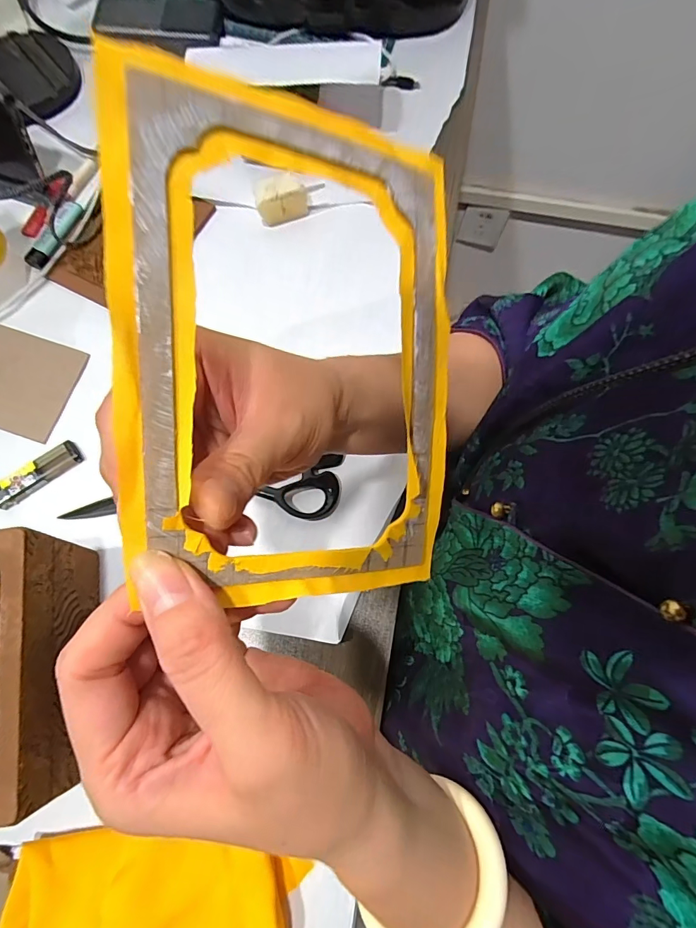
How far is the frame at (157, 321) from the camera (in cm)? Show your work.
Edge pixels: (209, 71), (239, 608)
Real size ≈ 16.9 cm
Apparent size = sqrt((239 - 209)^2 + (608 - 71)^2) = 538 px
Focal length ≈ 430 px
Distance = focal length * real size / apparent size = 430 * 16.9 / 538 = 13.5 cm
